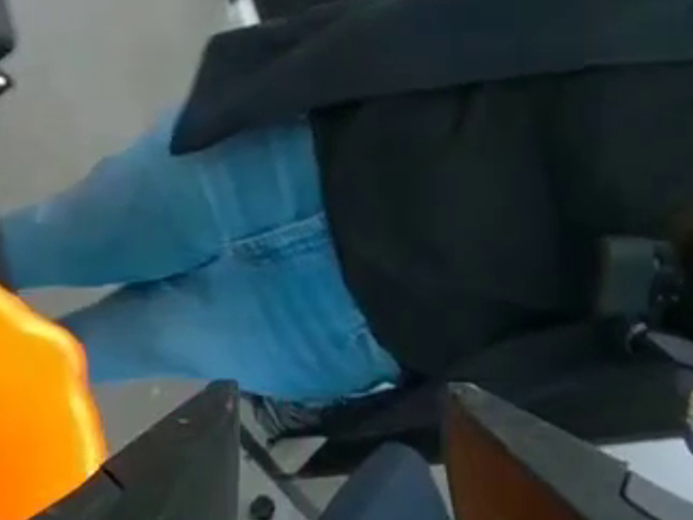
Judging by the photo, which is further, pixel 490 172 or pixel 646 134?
pixel 490 172

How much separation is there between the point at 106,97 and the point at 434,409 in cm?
144.9

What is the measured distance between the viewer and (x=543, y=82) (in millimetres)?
526

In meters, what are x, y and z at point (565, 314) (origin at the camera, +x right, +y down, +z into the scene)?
(0.168, 0.043, 0.556)

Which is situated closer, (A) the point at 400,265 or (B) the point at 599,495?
(B) the point at 599,495

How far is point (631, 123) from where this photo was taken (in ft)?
1.667

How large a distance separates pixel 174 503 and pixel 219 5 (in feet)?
8.246

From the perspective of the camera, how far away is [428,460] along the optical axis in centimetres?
152.3

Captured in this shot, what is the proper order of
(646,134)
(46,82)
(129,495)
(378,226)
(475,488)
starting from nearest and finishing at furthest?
(129,495)
(475,488)
(646,134)
(378,226)
(46,82)

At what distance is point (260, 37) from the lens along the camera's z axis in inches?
22.90

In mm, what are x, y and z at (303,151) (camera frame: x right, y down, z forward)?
(-38, -93, 603)

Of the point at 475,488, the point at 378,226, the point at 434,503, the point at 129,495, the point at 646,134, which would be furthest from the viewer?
the point at 434,503

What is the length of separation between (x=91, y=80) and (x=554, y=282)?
1.506m

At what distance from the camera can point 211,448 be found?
79mm

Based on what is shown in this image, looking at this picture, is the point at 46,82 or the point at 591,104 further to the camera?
the point at 46,82

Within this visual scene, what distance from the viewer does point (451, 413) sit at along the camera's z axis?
0.099 m

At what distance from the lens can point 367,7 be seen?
0.547 meters

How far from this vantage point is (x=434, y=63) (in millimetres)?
522

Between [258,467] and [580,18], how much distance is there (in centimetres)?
157.2

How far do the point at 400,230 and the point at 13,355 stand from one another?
358mm

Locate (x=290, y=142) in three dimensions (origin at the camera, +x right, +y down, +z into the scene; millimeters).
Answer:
(-50, -101, 607)

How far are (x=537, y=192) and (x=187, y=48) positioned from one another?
1.820 meters

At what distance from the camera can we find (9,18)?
40.6 cm
